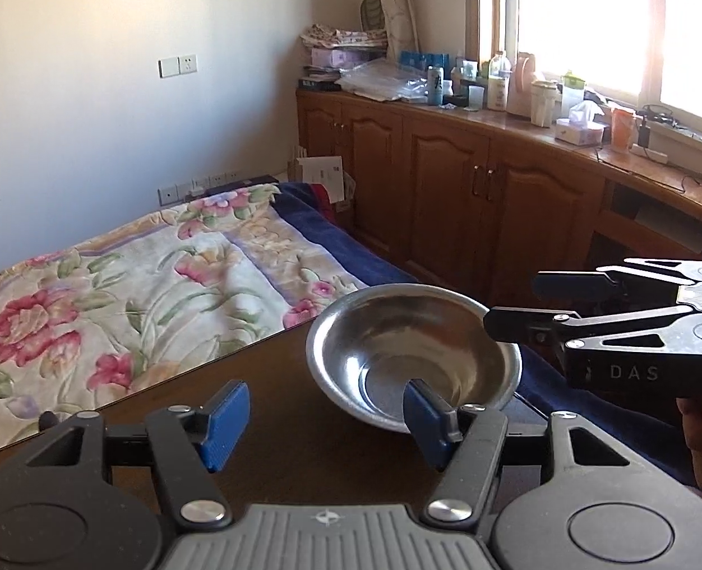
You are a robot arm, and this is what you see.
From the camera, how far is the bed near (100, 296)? Looks like 819 millimetres.
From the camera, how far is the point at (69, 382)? Looks like 597 millimetres.
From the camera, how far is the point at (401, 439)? Looks like 240 millimetres.
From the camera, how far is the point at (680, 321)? Looks like 139 millimetres.
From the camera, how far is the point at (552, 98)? Looks like 1138 millimetres.
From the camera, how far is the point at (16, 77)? Looks like 1109 millimetres.
